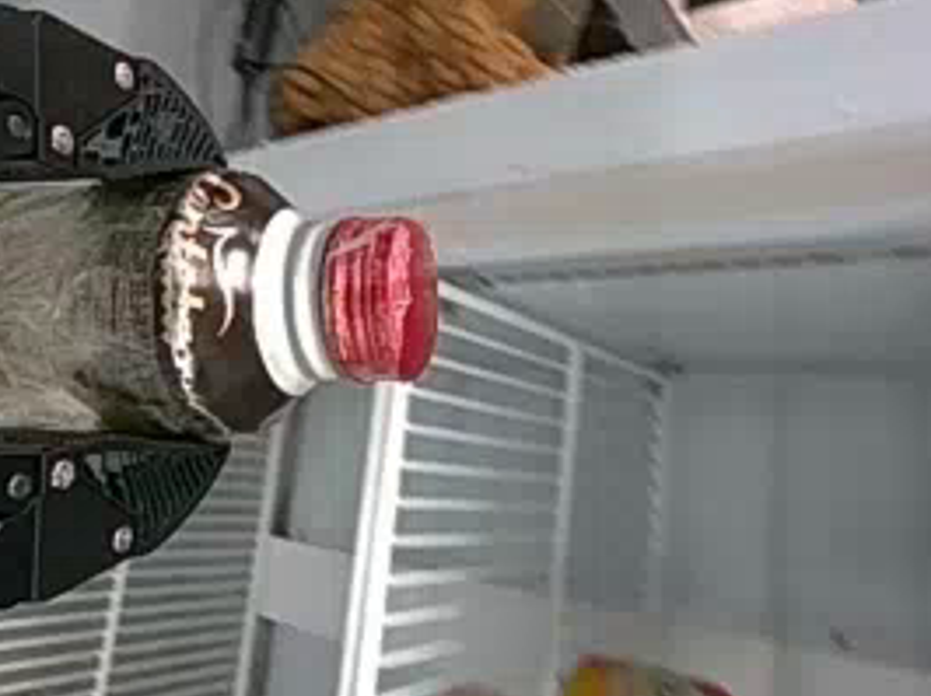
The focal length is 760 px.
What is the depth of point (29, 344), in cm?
13.9
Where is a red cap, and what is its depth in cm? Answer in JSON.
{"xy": [383, 260], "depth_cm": 13.4}
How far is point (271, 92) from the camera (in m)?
1.27
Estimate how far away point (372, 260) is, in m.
0.13
